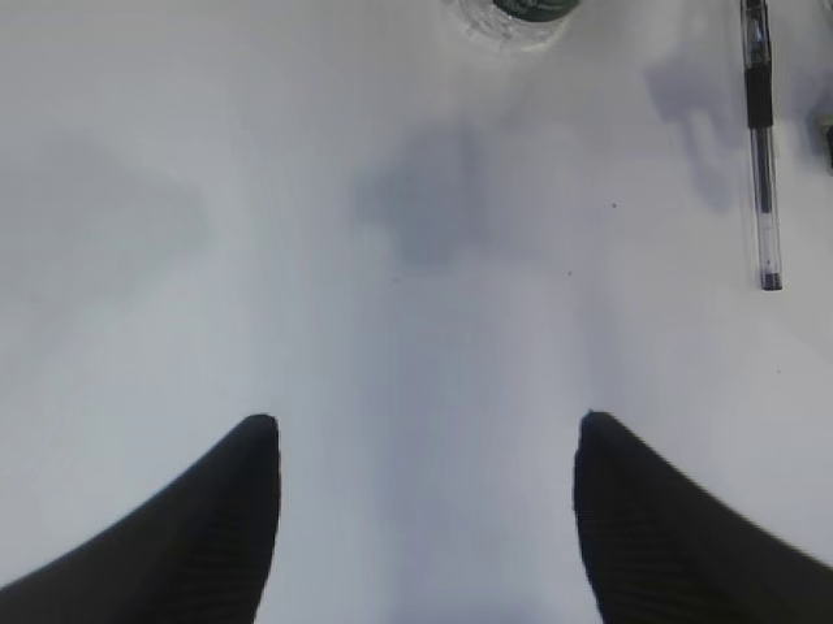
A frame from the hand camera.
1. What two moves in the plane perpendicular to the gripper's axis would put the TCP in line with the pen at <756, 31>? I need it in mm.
167 mm right, 78 mm up
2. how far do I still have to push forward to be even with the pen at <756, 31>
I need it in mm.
about 250 mm
